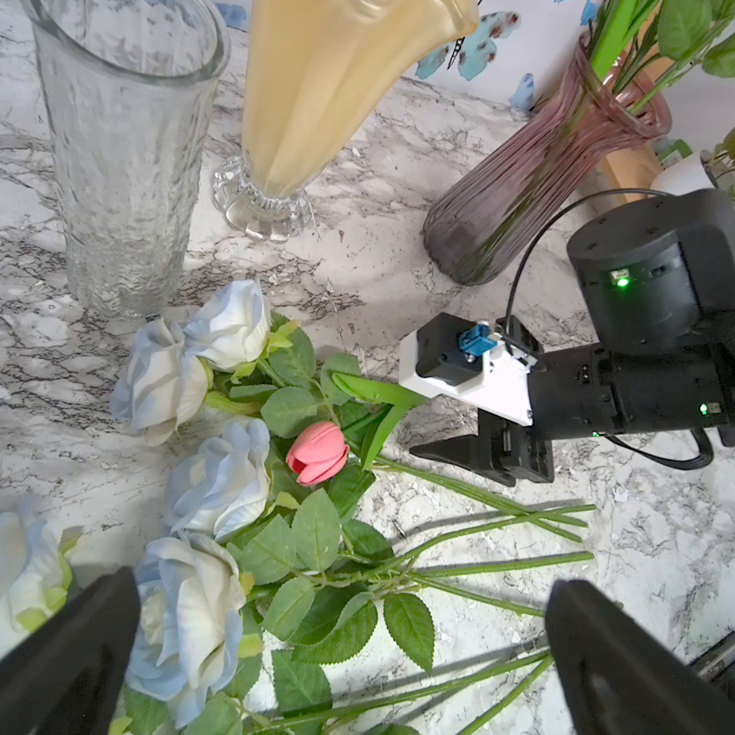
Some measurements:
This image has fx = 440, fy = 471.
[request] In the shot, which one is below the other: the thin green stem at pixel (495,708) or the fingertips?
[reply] the thin green stem at pixel (495,708)
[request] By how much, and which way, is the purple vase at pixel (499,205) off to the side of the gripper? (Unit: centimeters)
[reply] right: 14.2
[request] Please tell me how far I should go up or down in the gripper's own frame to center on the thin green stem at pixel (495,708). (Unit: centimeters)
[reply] down: 26.8
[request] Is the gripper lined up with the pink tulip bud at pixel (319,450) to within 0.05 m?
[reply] no
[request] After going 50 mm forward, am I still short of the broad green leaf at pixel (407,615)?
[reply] yes
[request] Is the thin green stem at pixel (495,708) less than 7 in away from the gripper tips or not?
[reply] no
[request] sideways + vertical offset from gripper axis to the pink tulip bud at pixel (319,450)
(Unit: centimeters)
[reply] left: 1.4, down: 9.7
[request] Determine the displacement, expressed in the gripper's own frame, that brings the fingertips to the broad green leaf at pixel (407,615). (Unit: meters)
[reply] right: 0.044, down: 0.194, forward: 0.126
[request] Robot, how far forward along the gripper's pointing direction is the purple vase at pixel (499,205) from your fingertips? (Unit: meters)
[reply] 0.343
